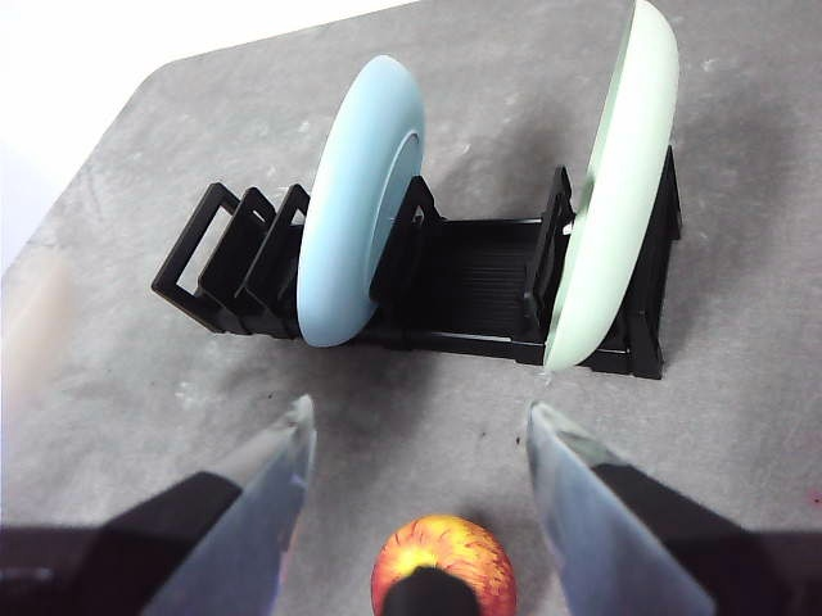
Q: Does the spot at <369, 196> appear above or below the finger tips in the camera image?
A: above
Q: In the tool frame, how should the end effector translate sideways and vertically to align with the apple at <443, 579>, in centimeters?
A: 1.1 centimeters right, then 14.0 centimeters down
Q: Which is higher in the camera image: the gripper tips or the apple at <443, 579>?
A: the gripper tips
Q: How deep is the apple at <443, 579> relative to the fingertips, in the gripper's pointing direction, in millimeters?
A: 86 millimeters
